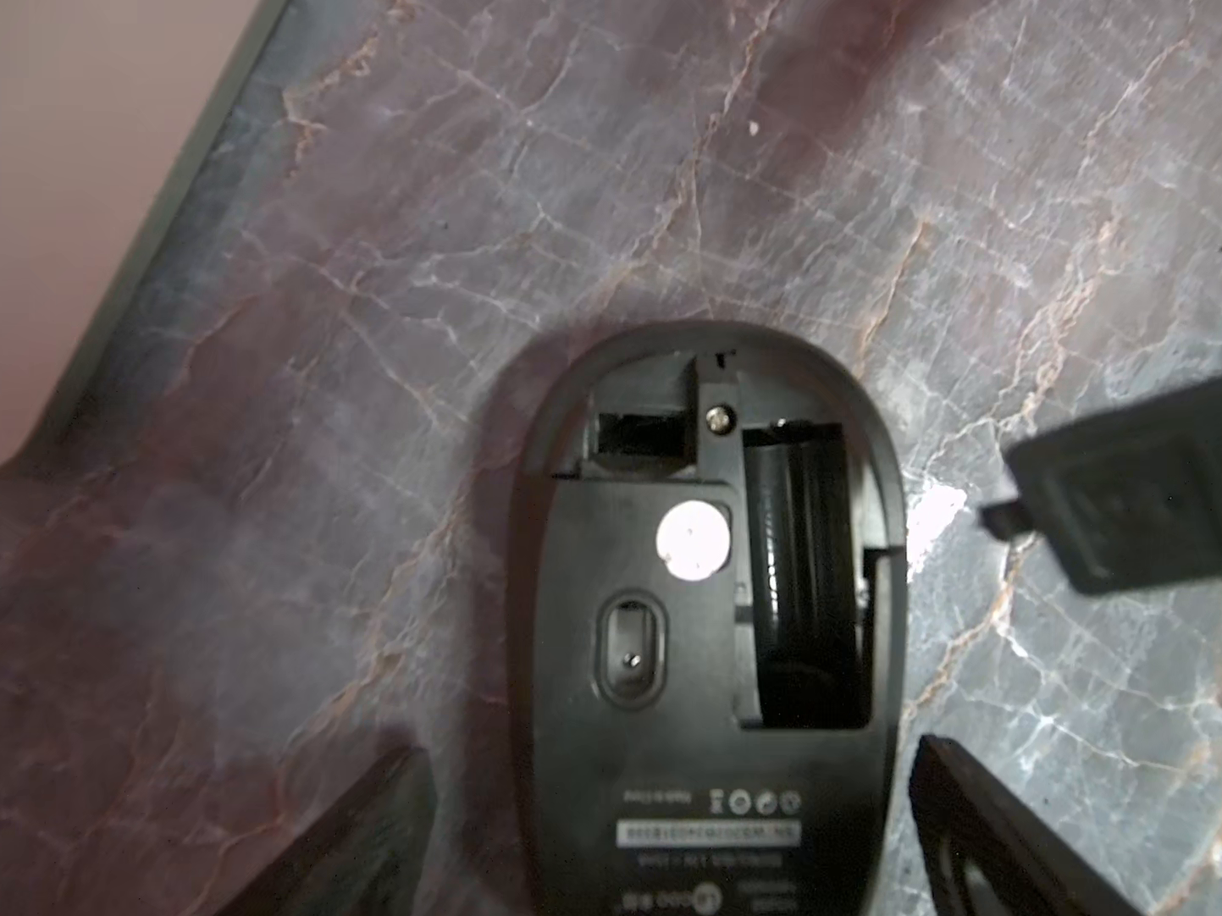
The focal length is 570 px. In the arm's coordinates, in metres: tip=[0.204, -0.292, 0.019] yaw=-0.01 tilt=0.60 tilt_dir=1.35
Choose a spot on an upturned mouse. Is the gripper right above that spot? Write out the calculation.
Upturned mouse: pixel (702, 613)
Spot straight below the gripper: (673, 769)
Error right in the picture ~ 0.001 m
Error up in the picture ~ 0.027 m
Picture right, in the arm's axes = (cos(yaw), sin(yaw)) = (cos(-0.01), sin(-0.01)) = (1.000, -0.010)
Picture up, in the arm's axes = (-sin(yaw), cos(yaw)) = (0.010, 1.000)
Move = error right * picture right + error up * picture up = 0.001 * (1.000, -0.010) + 0.027 * (0.010, 1.000) = (0.001, 0.027) m
Target = tip + move = (0.204, -0.292) + (0.001, 0.027) = (0.205, -0.265) m
Length of the move = sqrt(0.001**2 + 0.027**2) = 0.027 m
Lined up (within 0.02 m)? 0.027 >= 0.02, so no
